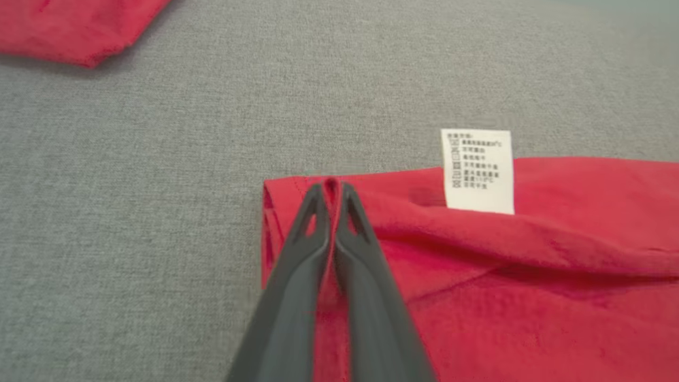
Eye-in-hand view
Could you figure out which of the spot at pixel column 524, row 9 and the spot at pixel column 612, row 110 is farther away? The spot at pixel column 524, row 9.
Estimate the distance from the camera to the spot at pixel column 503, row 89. 228 mm.
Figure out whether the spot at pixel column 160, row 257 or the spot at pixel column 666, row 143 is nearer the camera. The spot at pixel column 160, row 257.
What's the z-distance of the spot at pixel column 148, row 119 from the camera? 165 mm.
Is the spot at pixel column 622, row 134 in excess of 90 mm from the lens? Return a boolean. True
